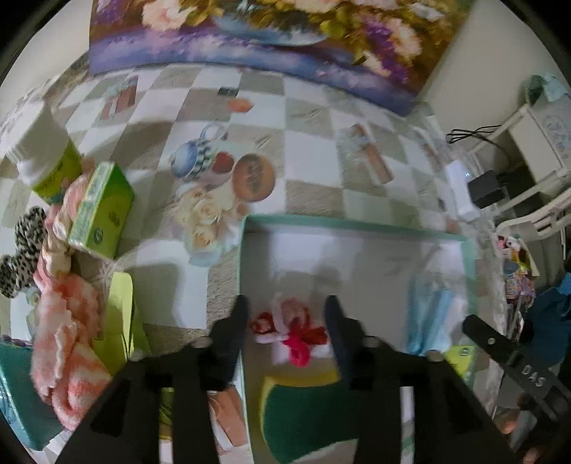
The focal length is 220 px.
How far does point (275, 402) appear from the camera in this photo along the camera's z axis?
0.379 ft

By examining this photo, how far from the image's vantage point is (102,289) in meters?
0.129

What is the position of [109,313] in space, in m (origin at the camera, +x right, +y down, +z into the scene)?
(-0.136, 0.053, 0.124)

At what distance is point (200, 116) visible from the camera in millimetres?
198

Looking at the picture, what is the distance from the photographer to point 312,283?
0.578ft

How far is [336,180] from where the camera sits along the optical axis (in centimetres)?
21.7

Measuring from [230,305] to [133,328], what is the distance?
76 mm

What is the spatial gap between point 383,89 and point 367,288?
33.7 centimetres

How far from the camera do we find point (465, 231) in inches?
11.27

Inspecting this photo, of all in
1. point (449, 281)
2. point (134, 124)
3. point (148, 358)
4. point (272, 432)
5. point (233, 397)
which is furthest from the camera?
point (449, 281)

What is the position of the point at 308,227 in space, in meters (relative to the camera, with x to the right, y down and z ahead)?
(0.019, -0.014, 0.175)

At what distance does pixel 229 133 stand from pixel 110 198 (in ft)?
0.443

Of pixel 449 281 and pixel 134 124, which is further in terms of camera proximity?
pixel 449 281

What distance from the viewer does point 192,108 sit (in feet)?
0.652

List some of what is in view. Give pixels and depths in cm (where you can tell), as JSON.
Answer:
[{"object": "pink fluffy cloth", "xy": [68, 343]}, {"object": "light green bag", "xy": [120, 314]}, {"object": "blue face mask", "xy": [432, 314], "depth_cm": 16.9}, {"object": "green tissue box", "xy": [102, 211], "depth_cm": 11.0}]

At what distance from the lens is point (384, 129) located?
0.921ft

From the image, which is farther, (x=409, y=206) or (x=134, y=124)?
(x=409, y=206)

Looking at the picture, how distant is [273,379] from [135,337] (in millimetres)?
102
